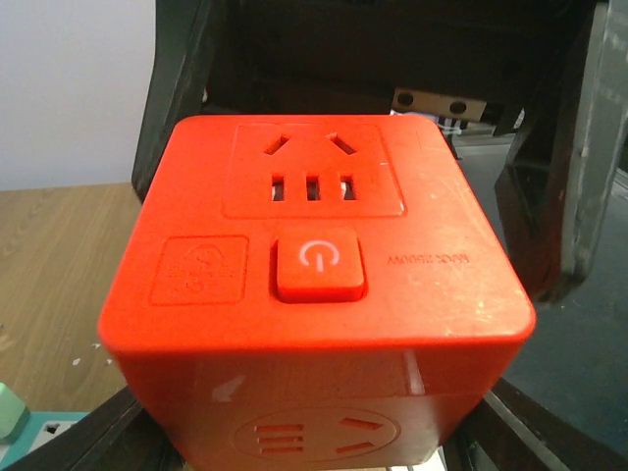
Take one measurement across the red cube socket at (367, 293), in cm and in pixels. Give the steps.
Real size: about 5.5 cm
Edge pixels: (111, 293), (524, 293)
Size in pixels = 524 - 111 = 413 px
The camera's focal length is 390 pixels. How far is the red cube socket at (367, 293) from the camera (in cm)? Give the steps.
Distance from the camera = focal length * real size / size in pixels = 390 * 5.5 / 413 = 5.2 cm
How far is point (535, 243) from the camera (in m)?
0.083
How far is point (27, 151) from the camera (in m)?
0.614
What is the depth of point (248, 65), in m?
0.127
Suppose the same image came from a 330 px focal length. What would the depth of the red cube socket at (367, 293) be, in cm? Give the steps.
Distance from the camera = focal length * real size / size in pixels = 330 * 5.5 / 413 = 4.4 cm
